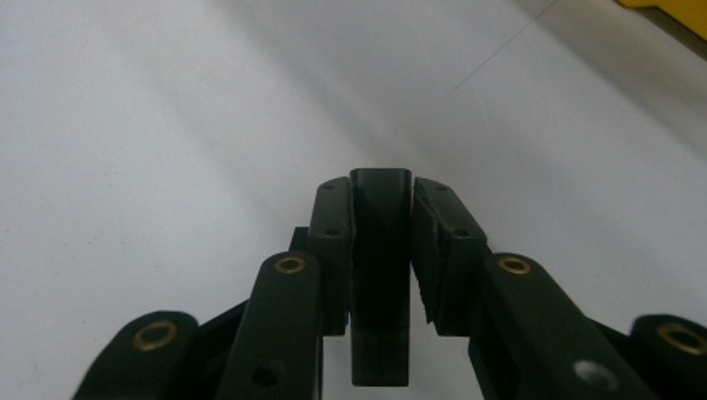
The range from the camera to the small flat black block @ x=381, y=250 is 99 millimetres.
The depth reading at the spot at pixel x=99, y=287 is 138 millimetres.
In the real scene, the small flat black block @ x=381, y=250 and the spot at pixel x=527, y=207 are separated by 79 millimetres, point to point.
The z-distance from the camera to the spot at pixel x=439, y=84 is 160 millimetres.
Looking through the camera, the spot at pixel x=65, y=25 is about 168 millimetres away.
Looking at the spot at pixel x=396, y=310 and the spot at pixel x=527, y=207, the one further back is the spot at pixel x=527, y=207.
